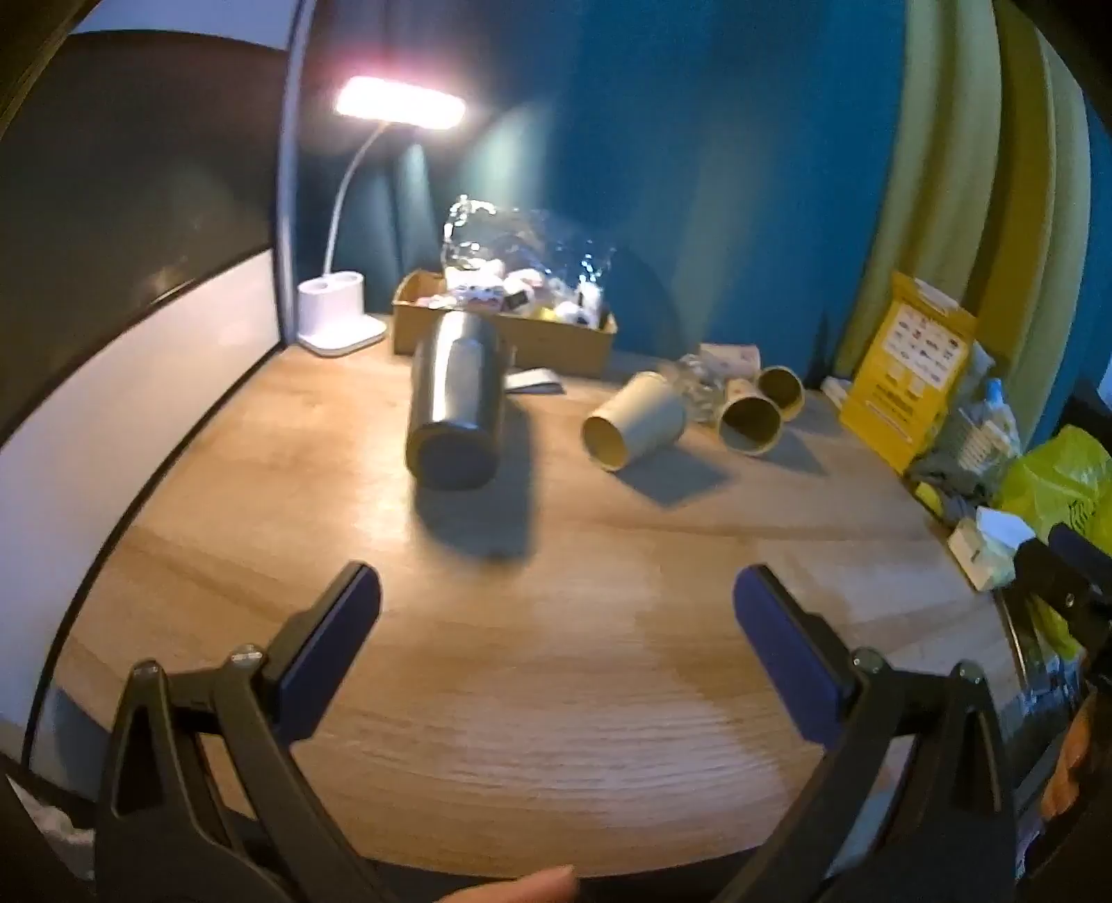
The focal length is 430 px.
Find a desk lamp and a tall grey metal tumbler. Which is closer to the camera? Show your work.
Desk lamp: pixel (333, 324), depth ≈ 45.0 cm
Tall grey metal tumbler: pixel (461, 362), depth ≈ 31.8 cm
Compare the depths: 31.8 < 45.0
Closer: tall grey metal tumbler
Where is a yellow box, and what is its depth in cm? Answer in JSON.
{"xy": [912, 365], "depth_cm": 42.7}
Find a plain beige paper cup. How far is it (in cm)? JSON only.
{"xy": [778, 383], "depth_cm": 51.5}
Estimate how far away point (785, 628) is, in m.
0.079
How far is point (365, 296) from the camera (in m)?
0.509
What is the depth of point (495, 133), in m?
0.398
